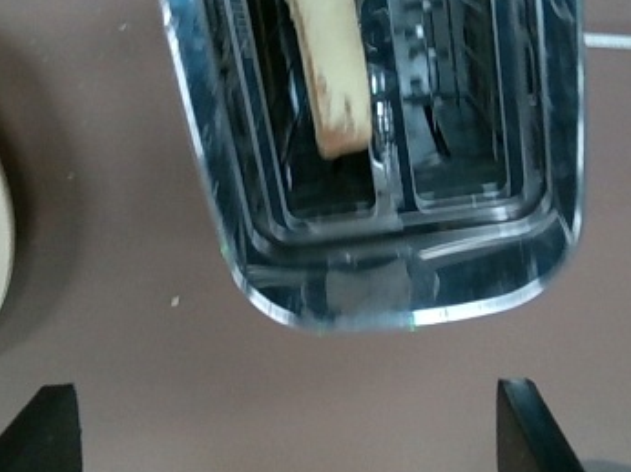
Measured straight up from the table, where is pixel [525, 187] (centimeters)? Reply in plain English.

Relative to the table, the height of pixel [525, 187] is 17.7 centimeters.

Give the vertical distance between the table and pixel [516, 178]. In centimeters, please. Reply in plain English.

Measured up from the table, pixel [516, 178] is at 17.4 centimeters.

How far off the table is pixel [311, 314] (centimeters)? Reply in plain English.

Pixel [311, 314] is 18.2 centimeters above the table.

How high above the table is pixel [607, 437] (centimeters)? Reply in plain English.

Relative to the table, the height of pixel [607, 437] is 0.0 centimeters.

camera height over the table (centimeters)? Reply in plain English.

The camera is 44.1 centimeters above the table.

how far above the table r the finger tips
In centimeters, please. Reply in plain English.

To bring its tips level with the table, the hand must descend 30.4 centimeters.

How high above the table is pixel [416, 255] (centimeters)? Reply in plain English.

Measured up from the table, pixel [416, 255] is at 18.2 centimeters.

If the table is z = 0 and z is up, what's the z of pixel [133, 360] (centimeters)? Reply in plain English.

Measured up from the table, pixel [133, 360] is at 0.0 centimeters.

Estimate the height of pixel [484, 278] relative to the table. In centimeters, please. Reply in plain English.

Relative to the table, the height of pixel [484, 278] is 18.1 centimeters.

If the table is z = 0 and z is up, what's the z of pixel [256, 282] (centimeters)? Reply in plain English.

Measured up from the table, pixel [256, 282] is at 18.2 centimeters.

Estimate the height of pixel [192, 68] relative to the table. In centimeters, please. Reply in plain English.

Measured up from the table, pixel [192, 68] is at 18.2 centimeters.

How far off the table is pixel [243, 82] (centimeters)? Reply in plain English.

Measured up from the table, pixel [243, 82] is at 18.0 centimeters.

